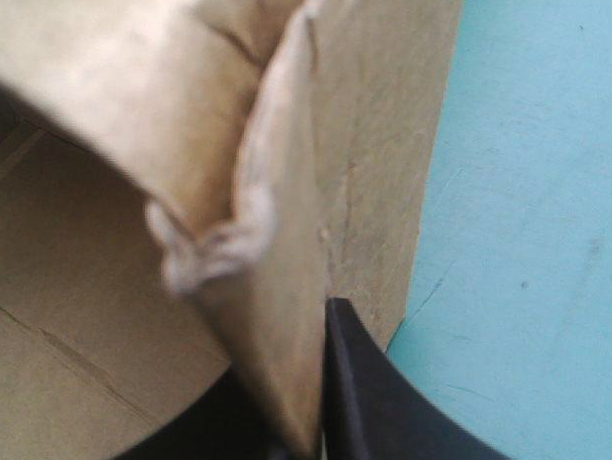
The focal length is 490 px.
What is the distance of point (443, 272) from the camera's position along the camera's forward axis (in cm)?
23.2

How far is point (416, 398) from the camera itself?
0.079 meters

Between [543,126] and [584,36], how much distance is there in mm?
74

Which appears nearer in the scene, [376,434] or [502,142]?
[376,434]

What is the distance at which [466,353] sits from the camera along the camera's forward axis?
8.48 inches

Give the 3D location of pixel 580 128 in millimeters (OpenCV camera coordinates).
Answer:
(143, -53, 255)

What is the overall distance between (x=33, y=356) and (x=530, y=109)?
277 millimetres

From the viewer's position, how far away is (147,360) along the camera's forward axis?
222 mm

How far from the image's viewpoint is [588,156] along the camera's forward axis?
0.247m

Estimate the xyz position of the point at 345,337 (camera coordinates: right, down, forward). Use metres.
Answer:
(0.008, 0.021, 0.098)

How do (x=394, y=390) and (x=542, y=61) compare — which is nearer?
(x=394, y=390)

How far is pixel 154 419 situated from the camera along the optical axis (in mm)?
217

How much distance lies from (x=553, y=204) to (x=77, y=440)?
0.791ft

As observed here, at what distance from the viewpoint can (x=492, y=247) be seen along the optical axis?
23.4cm

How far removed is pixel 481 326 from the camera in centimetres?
21.9

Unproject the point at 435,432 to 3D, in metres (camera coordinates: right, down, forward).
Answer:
(0.018, 0.027, 0.069)

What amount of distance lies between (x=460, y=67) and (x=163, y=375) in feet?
0.760

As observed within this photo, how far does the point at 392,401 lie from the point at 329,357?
20 mm

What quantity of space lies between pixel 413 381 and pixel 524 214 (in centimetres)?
9.7

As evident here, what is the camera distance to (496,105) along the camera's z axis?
0.270 m
